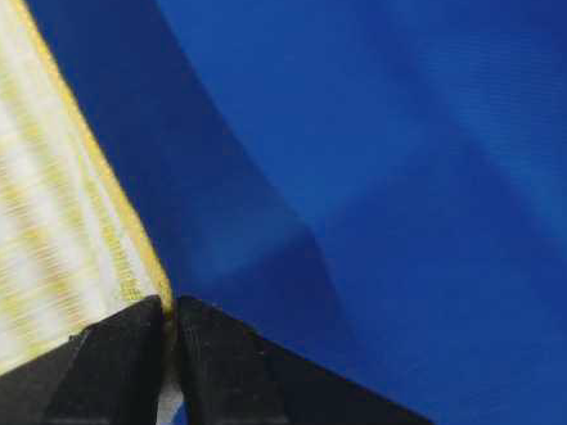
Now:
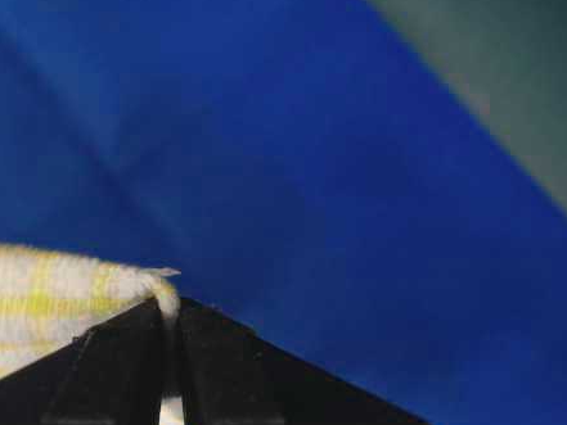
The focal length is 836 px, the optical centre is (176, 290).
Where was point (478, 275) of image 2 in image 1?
out of view
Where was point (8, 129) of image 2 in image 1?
out of view
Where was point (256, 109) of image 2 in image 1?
out of view
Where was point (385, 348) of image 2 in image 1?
[525, 11]
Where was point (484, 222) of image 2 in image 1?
out of view
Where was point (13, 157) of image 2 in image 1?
out of view
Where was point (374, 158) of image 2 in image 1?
out of view
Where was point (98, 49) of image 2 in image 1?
out of view
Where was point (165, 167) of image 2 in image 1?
out of view
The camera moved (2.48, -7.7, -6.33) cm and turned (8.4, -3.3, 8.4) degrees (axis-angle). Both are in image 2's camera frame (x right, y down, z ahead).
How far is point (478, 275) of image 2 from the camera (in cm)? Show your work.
Match in image 1: out of view, so can't triangulate
Estimated depth ≈ 30.0 cm
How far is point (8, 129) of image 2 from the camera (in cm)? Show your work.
Match in image 1: out of view, so can't triangulate
Estimated depth ≈ 34.7 cm
